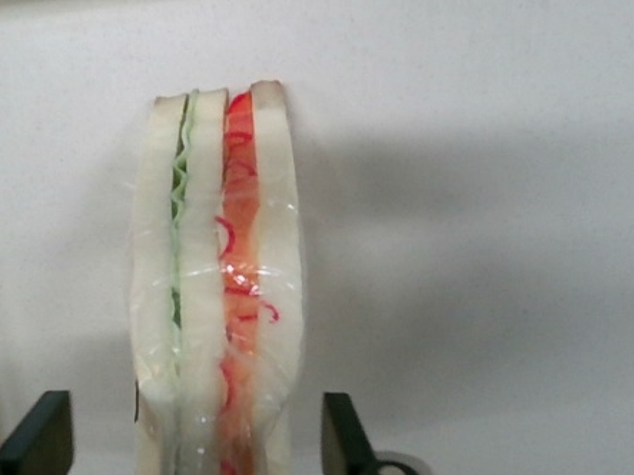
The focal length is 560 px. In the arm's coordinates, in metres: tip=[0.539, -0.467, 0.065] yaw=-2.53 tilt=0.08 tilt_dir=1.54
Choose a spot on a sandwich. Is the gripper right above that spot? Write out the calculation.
Sandwich: pixel (216, 355)
Where the gripper would land: (200, 409)
Gap right in the image ≈ 0.007 m
Gap up in the image ≈ 0.026 m
Image right, in the arm's axes = (cos(yaw), sin(yaw)) = (cos(-2.53), sin(-2.53)) = (-0.819, -0.574)
Image up, in the arm's axes = (-sin(yaw), cos(yaw)) = (0.574, -0.819)
Move = gap right × image right + gap up × image up = 0.007 × (-0.819, -0.574) + 0.026 × (0.574, -0.819) = (0.009, -0.025) m
Target = tip + move = (0.539, -0.467) + (0.009, -0.025) = (0.548, -0.492) m
Length of the move = √(0.009² + (-0.025)²) = 0.027 m
Lined up (within 0.02 m)? 0.027 ≥ 0.02, so no
